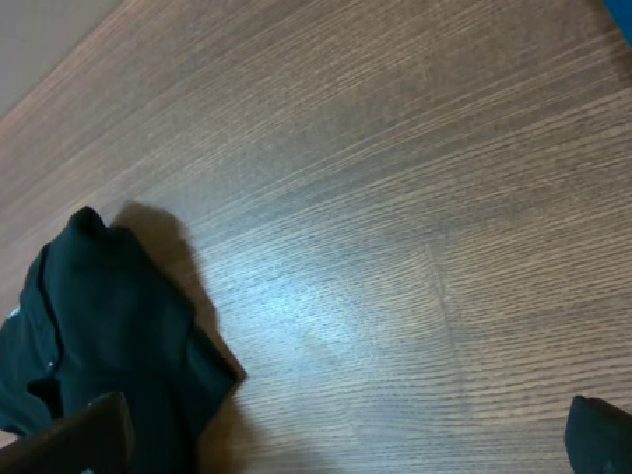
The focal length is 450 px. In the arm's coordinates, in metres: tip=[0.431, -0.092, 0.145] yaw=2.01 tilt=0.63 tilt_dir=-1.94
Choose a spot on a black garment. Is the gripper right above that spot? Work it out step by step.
Black garment: at (101, 336)
Going straight down, the gripper lands at: (496, 323)
Error right in the image: about -0.273 m
Error up in the image: about -0.026 m
Image right, in the arm's axes = (cos(yaw), sin(yaw)) = (cos(2.01), sin(2.01)) = (-0.425, 0.905)
Image up, in the arm's axes = (-sin(yaw), cos(yaw)) = (-0.905, -0.425)
Move = error right * image right + error up * image up = -0.273 * (-0.425, 0.905) + (-0.026) * (-0.905, -0.425) = (0.140, -0.236) m
Goal = tip + move = (0.431, -0.092) + (0.140, -0.236) = (0.571, -0.328) m
Length of the move = sqrt(0.140^2 + (-0.236)^2) = 0.274 m
Lined up (within 0.02 m)? 0.274 >= 0.02, so no
